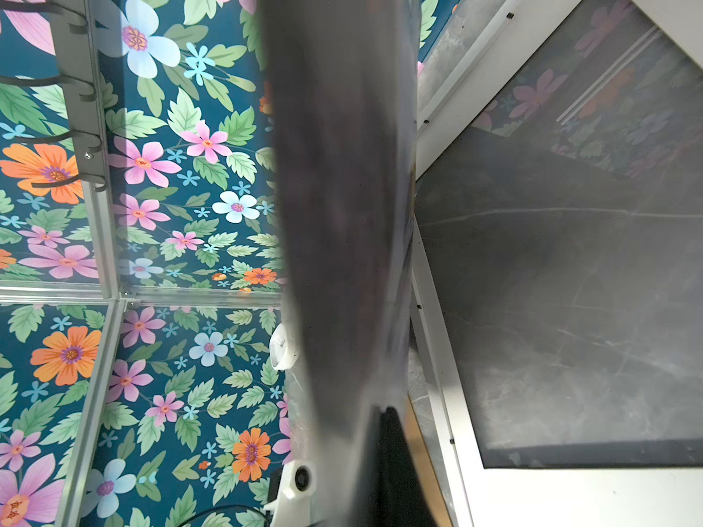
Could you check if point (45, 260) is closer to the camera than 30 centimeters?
No.
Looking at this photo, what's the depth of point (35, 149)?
Roughly 47.5 centimeters.
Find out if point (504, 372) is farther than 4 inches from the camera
Yes.
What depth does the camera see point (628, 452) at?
Roughly 18.6 centimeters.
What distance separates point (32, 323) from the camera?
Roughly 71.8 centimeters.
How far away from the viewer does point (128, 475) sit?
Roughly 66.4 centimeters.
